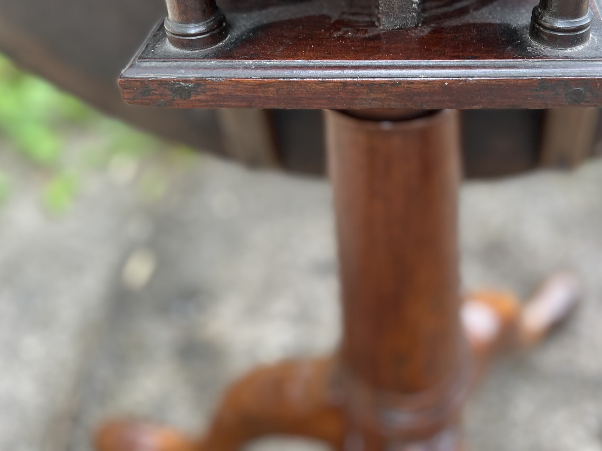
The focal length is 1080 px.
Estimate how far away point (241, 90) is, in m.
0.46
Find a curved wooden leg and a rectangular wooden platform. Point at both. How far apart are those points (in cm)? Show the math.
Curved wooden leg: pixel (515, 318), depth ~ 88.5 cm
Rectangular wooden platform: pixel (375, 61), depth ~ 45.8 cm
Offset in the image plane ~ 21.6 cm
Depth offset = 88.5 - 45.8 = 42.7 cm
Distance = sqrt(offset in the image plane**2 + depth offset**2) = sqrt(21.6**2 + 42.7**2) = 47.9 cm
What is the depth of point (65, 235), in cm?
107.5
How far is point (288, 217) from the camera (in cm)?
109.5
